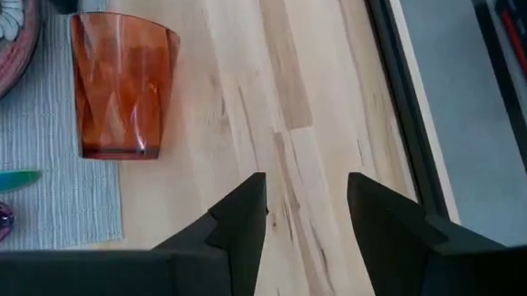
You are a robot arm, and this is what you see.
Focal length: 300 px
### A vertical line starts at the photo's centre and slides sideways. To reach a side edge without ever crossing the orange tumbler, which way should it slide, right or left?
right

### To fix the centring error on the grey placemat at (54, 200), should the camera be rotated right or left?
left

